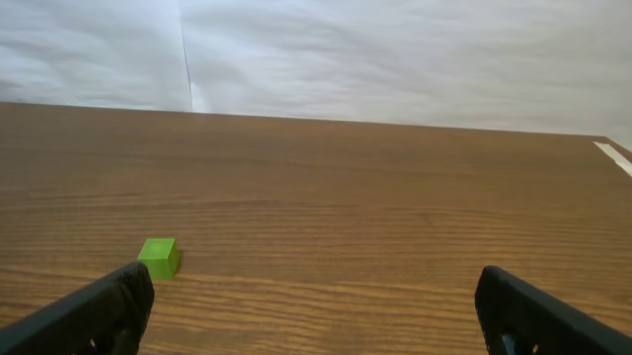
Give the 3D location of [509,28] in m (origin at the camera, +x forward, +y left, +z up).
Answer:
(0.550, -0.320, 0.246)

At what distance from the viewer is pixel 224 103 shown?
627 millimetres

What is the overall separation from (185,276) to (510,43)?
609 millimetres

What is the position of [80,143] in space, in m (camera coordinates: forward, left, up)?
(0.510, 0.367, 0.054)

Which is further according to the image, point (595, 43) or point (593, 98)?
point (593, 98)

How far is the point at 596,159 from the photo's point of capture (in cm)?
56.4

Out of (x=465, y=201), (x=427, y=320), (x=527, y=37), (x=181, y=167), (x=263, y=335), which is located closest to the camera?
(x=263, y=335)

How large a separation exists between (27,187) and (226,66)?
1.125 feet

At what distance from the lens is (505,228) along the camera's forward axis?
39.4 cm

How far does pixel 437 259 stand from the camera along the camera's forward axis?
0.344 m

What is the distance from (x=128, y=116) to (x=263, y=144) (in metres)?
0.270

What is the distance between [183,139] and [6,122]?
12.14 inches

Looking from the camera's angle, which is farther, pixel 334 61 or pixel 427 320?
pixel 334 61

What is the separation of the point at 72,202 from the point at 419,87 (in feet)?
1.838

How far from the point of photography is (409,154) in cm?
54.0

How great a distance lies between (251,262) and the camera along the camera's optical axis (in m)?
0.324

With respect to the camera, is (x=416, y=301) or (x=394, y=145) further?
(x=394, y=145)

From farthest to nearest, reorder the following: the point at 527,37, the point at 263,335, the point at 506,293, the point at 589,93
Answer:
the point at 589,93
the point at 527,37
the point at 263,335
the point at 506,293

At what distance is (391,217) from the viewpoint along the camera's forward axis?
39.7 centimetres

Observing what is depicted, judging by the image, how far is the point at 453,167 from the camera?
1.681 ft

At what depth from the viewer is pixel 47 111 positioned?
60.0 cm

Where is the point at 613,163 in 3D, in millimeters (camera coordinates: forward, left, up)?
(553, -494, 24)

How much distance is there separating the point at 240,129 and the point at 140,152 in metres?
0.164
